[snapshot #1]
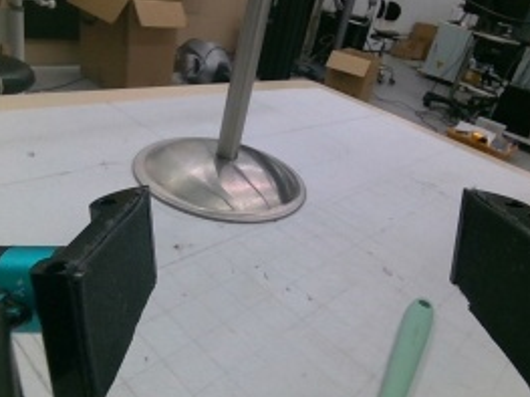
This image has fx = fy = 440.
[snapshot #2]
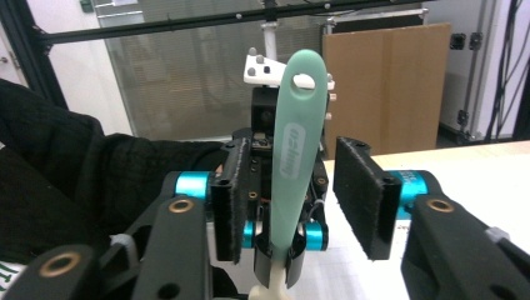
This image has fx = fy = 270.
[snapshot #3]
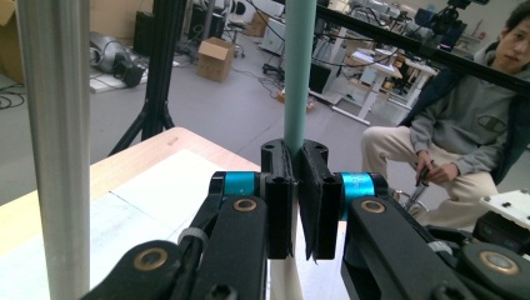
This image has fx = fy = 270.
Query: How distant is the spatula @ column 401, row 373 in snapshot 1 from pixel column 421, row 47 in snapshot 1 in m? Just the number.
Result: 4.82
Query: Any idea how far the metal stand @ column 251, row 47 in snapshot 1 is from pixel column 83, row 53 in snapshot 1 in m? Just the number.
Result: 2.39
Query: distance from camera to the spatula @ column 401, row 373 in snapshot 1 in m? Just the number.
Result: 0.23
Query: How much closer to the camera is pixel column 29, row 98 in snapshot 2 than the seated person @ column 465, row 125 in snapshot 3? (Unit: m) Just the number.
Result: 0.97
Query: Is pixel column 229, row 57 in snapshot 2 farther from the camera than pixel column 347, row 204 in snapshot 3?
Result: Yes.
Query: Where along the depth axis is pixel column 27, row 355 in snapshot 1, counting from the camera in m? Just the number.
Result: 0.19
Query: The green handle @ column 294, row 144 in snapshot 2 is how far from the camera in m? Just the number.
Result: 0.12
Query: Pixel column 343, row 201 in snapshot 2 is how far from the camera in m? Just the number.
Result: 0.12
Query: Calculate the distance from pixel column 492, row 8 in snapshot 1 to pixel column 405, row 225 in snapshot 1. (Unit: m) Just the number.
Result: 3.57
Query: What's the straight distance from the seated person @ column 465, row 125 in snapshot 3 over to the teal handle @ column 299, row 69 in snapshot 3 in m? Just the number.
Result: 1.57
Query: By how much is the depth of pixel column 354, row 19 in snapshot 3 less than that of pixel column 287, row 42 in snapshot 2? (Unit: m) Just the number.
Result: 1.26
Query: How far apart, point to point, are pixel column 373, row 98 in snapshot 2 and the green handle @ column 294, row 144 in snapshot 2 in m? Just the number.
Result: 1.83
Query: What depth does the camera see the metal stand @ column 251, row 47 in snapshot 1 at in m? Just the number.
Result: 0.33
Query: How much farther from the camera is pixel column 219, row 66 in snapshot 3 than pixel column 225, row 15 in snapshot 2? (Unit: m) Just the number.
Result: 1.76
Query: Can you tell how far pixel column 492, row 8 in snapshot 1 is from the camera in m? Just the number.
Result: 3.24
